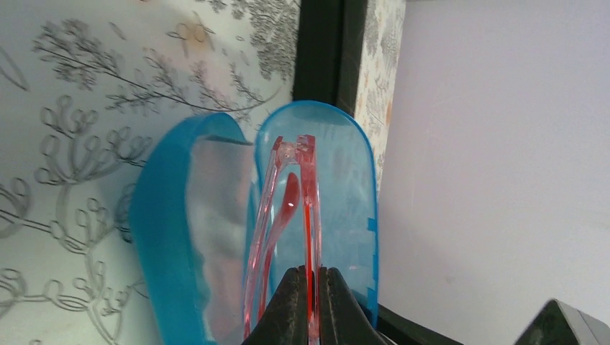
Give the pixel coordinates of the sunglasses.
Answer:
(288, 216)

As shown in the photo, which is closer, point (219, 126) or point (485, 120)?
point (219, 126)

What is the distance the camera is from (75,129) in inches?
3.54

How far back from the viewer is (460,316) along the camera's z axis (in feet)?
1.93

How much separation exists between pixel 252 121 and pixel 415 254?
0.55 m

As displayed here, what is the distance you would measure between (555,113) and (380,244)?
39.6cm

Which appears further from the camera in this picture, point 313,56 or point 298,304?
point 313,56

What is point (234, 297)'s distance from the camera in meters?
0.15

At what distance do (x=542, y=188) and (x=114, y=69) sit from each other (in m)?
0.66

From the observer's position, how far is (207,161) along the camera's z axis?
132 millimetres

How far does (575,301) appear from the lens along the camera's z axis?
52.6cm

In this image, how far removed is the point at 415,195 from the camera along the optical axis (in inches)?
24.53

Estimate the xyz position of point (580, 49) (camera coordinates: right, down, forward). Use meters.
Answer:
(0.478, -0.214, 0.538)

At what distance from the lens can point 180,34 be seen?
0.393ft

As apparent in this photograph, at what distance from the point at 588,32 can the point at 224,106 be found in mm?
686

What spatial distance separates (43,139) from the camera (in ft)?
0.27

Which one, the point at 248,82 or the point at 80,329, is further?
the point at 248,82

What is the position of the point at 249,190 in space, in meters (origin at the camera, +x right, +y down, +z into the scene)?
(-0.028, 0.009, 0.155)
